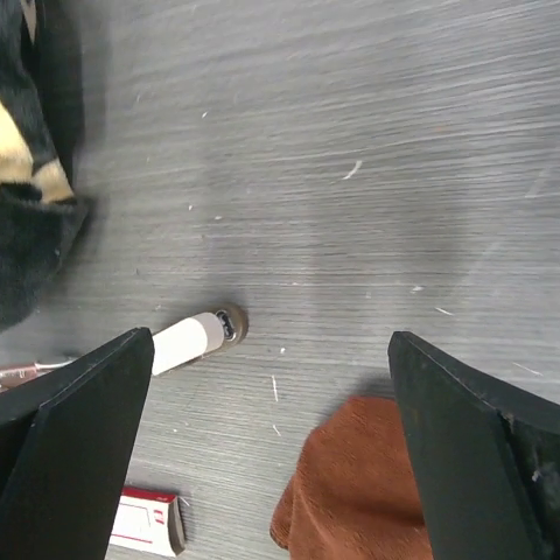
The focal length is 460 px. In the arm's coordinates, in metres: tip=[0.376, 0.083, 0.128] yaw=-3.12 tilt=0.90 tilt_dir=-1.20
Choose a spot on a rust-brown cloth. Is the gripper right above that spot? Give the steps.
Rust-brown cloth: pixel (348, 506)
Going straight down, the gripper lands at: (355, 307)
Error right in the picture ≈ 0.007 m
Error up in the picture ≈ -0.093 m
Picture right, in the arm's axes = (cos(yaw), sin(yaw)) = (cos(-3.12), sin(-3.12)) = (-1.000, -0.022)
Picture up, in the arm's axes = (-sin(yaw), cos(yaw)) = (0.022, -1.000)
Move = error right × picture right + error up × picture up = 0.007 × (-1.000, -0.022) + (-0.093) × (0.022, -1.000) = (-0.009, 0.093) m
New position = tip + move = (0.376, 0.083) + (-0.009, 0.093) = (0.367, 0.176) m
Length of the move = √((-0.009)² + 0.093²) = 0.093 m
Lined up (within 0.02 m)? 0.093 ≥ 0.02, so no
